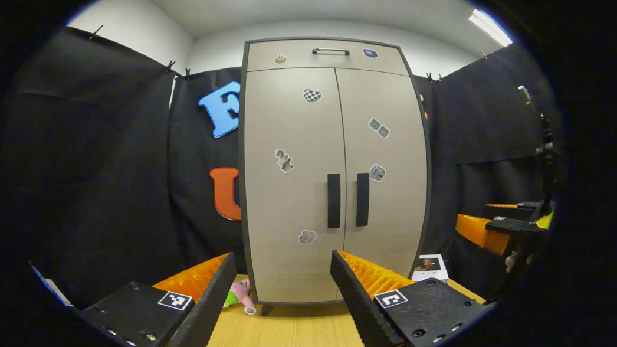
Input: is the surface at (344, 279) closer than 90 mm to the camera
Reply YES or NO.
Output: NO
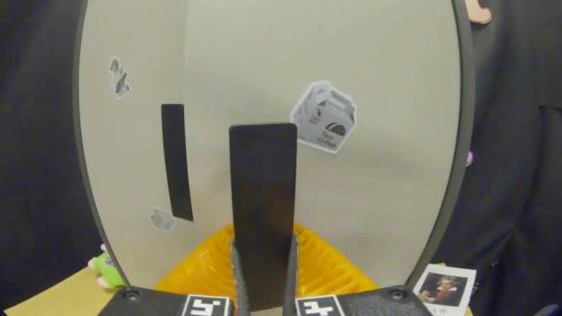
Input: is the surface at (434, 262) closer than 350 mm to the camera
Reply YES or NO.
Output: NO
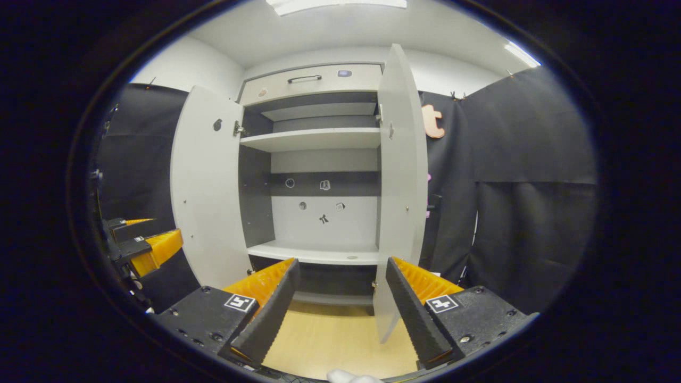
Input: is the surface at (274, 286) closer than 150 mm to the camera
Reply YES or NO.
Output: YES
